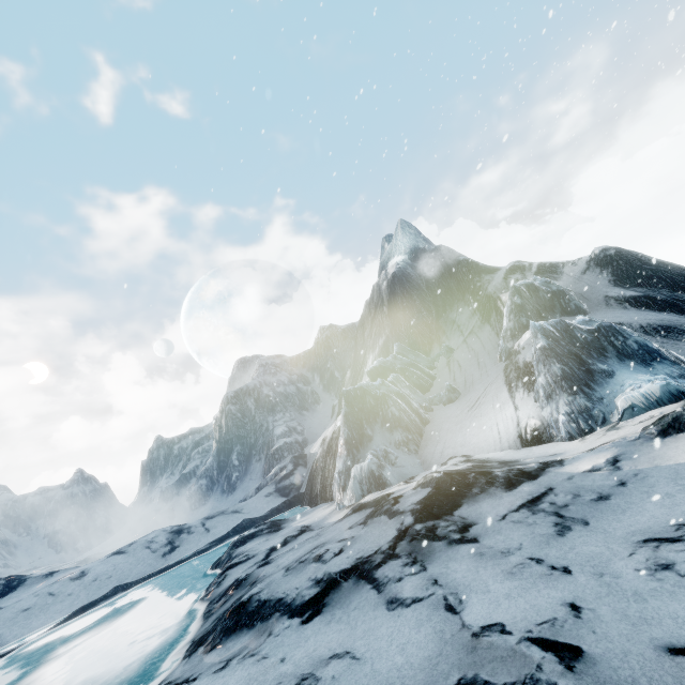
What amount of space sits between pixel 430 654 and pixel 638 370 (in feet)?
54.9

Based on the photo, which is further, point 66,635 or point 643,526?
point 66,635

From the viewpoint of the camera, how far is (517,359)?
873 inches

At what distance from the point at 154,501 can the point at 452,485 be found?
82.5 metres

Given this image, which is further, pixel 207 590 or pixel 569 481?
pixel 207 590

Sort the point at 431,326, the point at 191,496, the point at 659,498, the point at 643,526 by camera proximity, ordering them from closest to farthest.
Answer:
the point at 643,526 → the point at 659,498 → the point at 431,326 → the point at 191,496

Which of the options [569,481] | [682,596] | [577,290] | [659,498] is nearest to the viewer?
[682,596]

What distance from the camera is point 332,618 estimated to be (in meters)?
7.66

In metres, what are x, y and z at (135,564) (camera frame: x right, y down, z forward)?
(-18.49, 19.83, 30.58)

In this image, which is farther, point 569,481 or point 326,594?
point 569,481

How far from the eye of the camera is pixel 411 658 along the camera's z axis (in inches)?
211

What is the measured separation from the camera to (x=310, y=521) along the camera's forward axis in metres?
21.2

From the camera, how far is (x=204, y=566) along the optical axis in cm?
2334

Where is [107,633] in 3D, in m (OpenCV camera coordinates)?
(-11.47, 14.18, 16.72)

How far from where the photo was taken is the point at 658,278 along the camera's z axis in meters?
25.2

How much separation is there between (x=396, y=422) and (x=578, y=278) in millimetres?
21176

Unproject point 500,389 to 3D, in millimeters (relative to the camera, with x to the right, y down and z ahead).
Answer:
(10436, 3078, 22641)

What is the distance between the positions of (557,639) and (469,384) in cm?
2410

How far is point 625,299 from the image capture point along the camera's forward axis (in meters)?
24.4

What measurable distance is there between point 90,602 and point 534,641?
32.1m

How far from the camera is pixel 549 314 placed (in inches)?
1027

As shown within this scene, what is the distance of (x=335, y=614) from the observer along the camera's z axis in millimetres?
7727

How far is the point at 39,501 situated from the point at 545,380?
10444 cm
